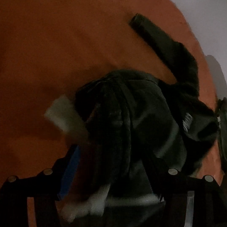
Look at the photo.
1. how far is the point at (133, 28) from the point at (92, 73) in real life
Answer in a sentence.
The distance separating the point at (92, 73) and the point at (133, 28) is roughly 19.6 centimeters.
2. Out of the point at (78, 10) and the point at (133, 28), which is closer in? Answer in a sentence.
Of the point at (78, 10) and the point at (133, 28), the one in front from the camera's view is the point at (78, 10).
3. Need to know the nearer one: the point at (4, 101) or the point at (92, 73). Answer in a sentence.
Of the point at (4, 101) and the point at (92, 73), nearest the camera position is the point at (4, 101).
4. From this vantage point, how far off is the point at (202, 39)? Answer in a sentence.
The camera is separated from the point at (202, 39) by 75.9 centimeters.
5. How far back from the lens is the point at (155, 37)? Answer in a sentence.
The distance from the camera to the point at (155, 37) is 28.6 centimeters.
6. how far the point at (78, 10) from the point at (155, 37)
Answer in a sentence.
A string stretched from the point at (78, 10) to the point at (155, 37) would measure 20.1 centimeters.
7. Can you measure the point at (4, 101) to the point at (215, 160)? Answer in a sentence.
The point at (4, 101) and the point at (215, 160) sit about 78.6 centimeters from each other.
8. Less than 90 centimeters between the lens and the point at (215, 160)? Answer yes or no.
yes
